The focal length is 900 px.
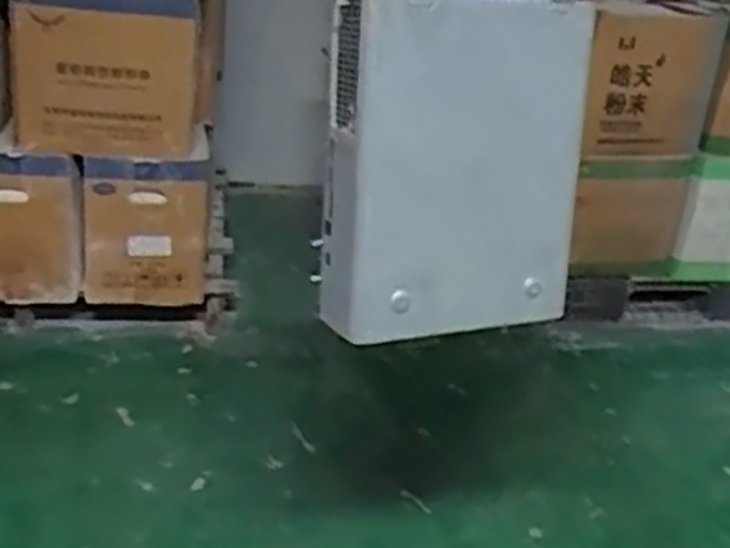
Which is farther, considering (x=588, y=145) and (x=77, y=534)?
(x=588, y=145)

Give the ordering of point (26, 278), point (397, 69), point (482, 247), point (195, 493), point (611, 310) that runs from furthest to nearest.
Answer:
point (611, 310), point (26, 278), point (195, 493), point (482, 247), point (397, 69)

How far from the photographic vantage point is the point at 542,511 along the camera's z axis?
178.8 cm

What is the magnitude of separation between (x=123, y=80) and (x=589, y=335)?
4.551 feet

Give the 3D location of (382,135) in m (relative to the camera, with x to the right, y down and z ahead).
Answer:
(0.020, -0.157, 1.021)

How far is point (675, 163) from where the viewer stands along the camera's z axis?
245.1cm

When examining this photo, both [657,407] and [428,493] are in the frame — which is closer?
[428,493]

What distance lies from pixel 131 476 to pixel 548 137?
123.8 centimetres

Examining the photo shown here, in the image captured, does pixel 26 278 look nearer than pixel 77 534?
No

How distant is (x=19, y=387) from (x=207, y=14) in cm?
97.0

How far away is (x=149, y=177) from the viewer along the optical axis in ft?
6.858

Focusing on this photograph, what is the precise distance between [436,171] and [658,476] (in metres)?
1.209

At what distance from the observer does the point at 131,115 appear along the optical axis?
199.5 cm

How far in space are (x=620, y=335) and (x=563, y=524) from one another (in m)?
0.867

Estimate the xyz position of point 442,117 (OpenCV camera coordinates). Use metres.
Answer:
(0.089, -0.180, 1.034)

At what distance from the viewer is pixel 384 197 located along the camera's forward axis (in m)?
1.057

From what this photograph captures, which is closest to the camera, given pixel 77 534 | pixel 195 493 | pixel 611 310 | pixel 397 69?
pixel 397 69

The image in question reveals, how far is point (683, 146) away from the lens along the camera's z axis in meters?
2.437

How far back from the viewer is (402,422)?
79.45 inches

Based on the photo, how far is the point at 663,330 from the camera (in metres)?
2.602

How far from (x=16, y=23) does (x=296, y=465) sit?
1.078 meters

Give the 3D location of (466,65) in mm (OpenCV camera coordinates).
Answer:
(115, -236, 1014)

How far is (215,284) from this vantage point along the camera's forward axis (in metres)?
2.344
